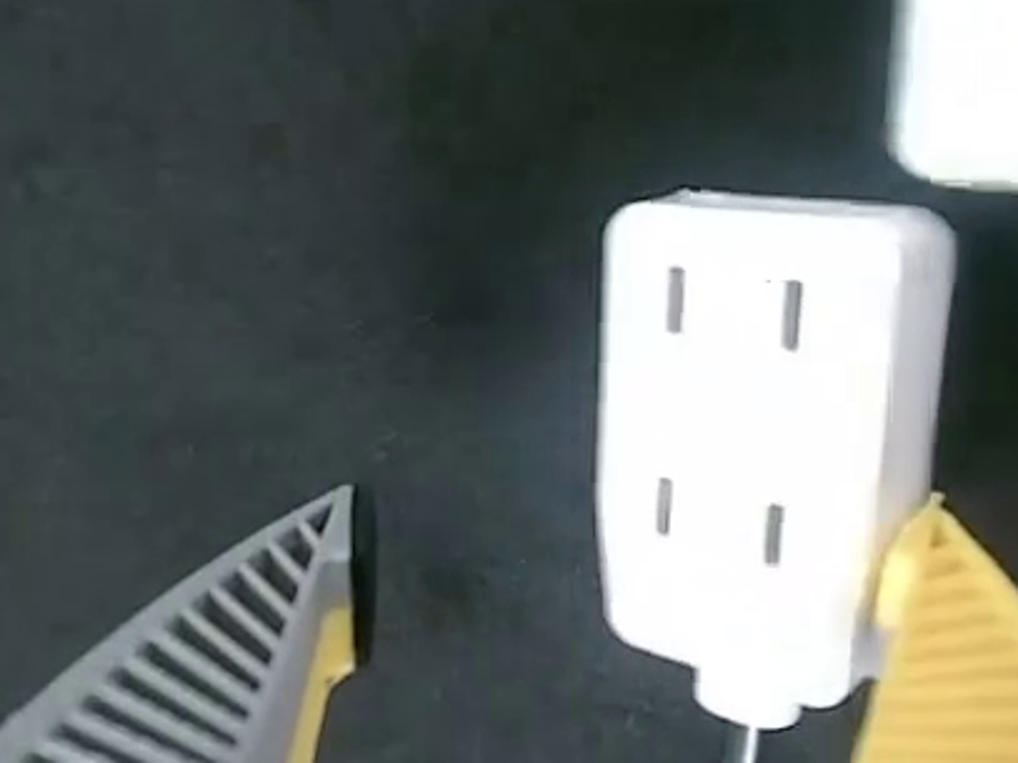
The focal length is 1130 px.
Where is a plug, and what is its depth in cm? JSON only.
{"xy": [769, 326], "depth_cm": 10.4}
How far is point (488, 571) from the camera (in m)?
0.138
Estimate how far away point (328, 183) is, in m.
0.134
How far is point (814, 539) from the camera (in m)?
0.110
